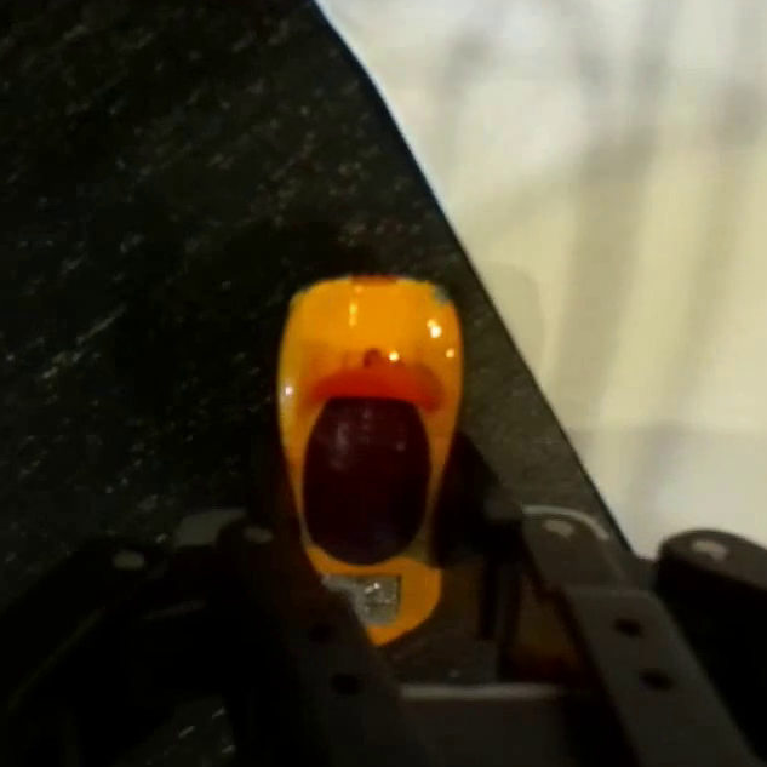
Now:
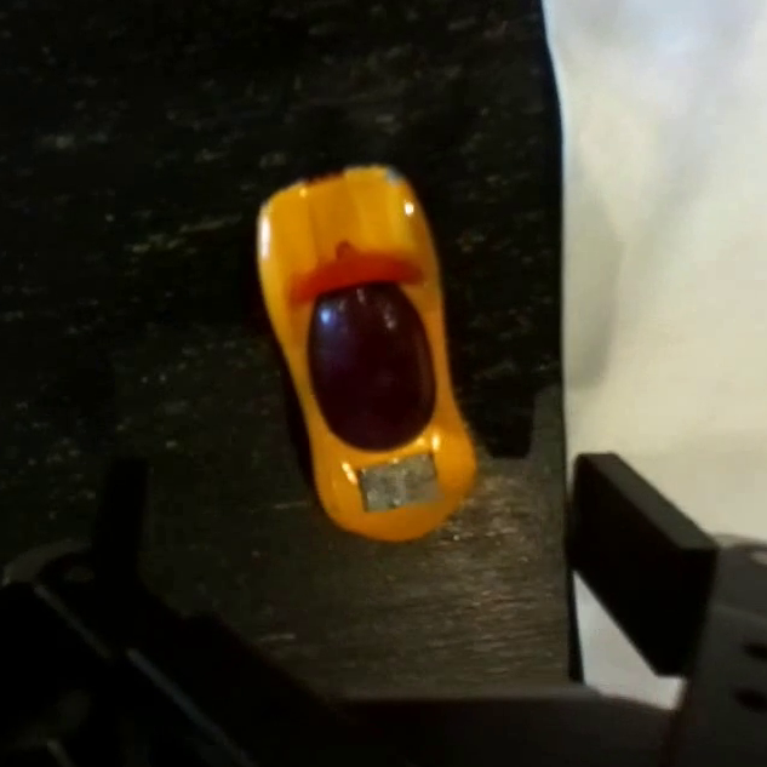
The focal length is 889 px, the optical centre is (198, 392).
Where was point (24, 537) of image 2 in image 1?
hidden
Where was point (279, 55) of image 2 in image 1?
[92, 147]
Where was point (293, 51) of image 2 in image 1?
[104, 138]
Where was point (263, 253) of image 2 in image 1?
moved
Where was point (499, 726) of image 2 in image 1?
on the gripper
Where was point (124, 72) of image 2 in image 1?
out of view
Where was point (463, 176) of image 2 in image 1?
[314, 179]
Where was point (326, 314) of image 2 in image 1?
moved
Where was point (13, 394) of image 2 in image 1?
out of view
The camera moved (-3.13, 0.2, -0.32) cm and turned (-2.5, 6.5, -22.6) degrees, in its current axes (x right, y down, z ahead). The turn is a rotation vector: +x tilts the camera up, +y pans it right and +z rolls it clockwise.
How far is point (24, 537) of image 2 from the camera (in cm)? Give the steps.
Match in image 1: hidden, so can't triangulate
Depth: about 19.0 cm
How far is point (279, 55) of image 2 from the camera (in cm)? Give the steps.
Match in image 1: (92, 147)
Lens distortion: small
With the camera's turn undone = (92, 147) rotated by (2.5, -6.5, 22.6) degrees = (102, 59)
Disparity in x = 102 - 279 = -177 px
Pixels from centre = 102 - 198 = -96 px
Depth = (focal length * move right - pixels from centre * move ahead) / disparity = (889 * (-3.13) - (-96) * (-0.32)) / (-177) = (-2782.57 - 30.72) / (-177) = -2813.29 / (-177) = 15.9 cm
